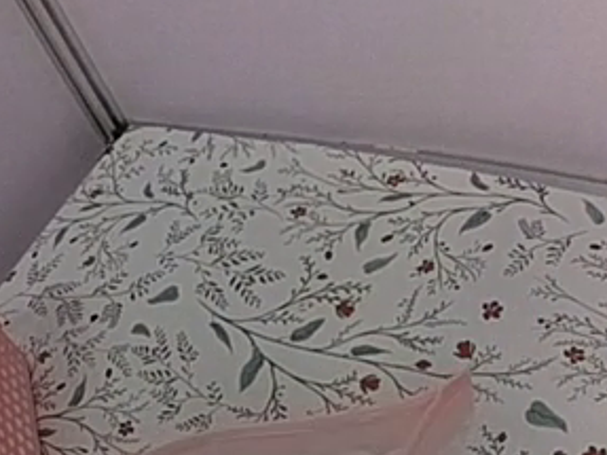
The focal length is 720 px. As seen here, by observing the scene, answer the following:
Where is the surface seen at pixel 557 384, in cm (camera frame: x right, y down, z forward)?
(17.7, 10.6, 47.1)

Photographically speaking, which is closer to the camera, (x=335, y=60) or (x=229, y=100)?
(x=335, y=60)

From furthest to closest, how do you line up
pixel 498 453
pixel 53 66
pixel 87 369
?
pixel 53 66 → pixel 87 369 → pixel 498 453

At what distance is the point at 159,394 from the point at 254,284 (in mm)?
125

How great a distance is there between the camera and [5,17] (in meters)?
0.751

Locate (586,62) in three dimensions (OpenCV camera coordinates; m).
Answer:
(0.216, -0.133, 0.522)

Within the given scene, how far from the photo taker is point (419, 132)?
2.189 feet

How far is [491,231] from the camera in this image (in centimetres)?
58.2

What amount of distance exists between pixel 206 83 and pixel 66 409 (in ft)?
1.213

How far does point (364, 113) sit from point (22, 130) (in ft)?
1.322

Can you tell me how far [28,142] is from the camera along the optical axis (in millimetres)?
812

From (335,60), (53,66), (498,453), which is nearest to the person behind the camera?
(498,453)

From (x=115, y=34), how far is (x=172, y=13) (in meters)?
0.098

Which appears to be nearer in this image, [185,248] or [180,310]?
[180,310]

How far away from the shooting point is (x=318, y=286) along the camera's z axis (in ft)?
1.956

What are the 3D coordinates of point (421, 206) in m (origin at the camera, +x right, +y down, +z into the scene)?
(0.103, -0.019, 0.625)

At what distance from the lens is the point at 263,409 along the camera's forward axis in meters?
0.529

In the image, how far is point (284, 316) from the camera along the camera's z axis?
586mm

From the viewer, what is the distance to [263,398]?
537 mm

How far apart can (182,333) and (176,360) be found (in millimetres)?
28

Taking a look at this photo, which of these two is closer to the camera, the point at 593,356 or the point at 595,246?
the point at 593,356

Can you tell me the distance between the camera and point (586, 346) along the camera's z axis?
0.484m

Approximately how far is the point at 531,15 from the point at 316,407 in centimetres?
33.8
